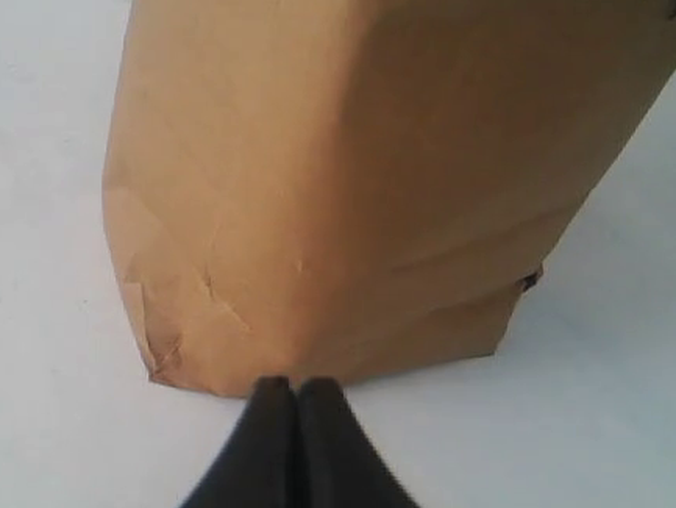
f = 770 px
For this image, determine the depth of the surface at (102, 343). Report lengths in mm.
About 398 mm from the camera.
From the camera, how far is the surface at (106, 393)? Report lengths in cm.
It's 38.0 cm away.
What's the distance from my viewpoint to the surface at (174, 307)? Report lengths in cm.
Roughly 36.6 cm from the viewpoint.
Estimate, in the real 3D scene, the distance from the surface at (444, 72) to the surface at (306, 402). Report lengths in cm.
They're about 16.8 cm apart.
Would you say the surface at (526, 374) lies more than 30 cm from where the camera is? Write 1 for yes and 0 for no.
1
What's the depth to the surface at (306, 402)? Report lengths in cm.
Its depth is about 10.6 cm.
